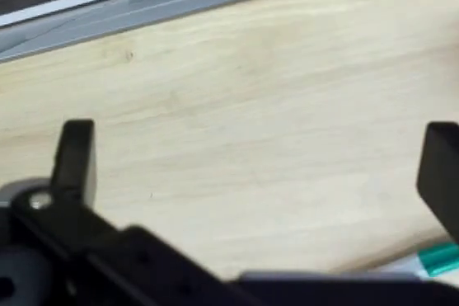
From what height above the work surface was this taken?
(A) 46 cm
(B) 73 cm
(A)
